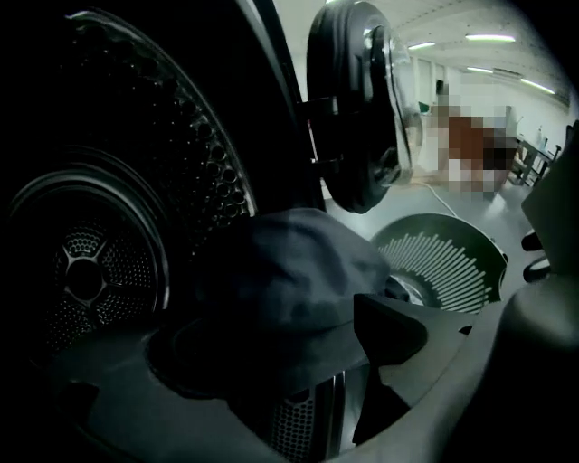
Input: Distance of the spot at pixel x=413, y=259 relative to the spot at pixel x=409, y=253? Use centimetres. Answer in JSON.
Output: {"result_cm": 4.2}
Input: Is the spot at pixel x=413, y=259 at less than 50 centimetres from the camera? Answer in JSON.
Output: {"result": true}
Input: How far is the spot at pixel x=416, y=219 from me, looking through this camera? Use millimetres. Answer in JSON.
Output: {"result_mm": 229}
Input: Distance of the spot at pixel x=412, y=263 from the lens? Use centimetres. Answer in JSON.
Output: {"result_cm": 33.6}
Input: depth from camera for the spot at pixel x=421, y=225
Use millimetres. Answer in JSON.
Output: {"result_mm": 239}
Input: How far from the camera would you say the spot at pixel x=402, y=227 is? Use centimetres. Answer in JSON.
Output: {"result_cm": 24.5}
